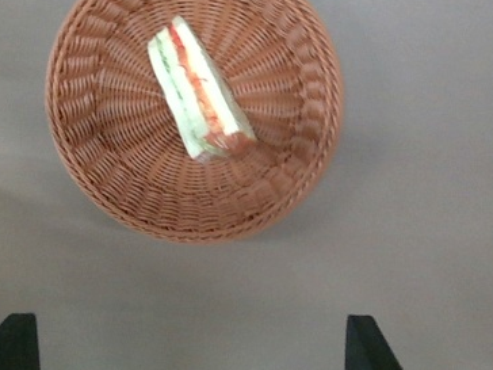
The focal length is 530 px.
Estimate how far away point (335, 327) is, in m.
0.634
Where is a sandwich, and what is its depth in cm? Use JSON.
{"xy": [197, 90], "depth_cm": 47.2}
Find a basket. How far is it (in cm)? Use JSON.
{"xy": [102, 167], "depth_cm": 56.2}
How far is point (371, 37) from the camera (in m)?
0.548
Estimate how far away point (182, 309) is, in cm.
63.5
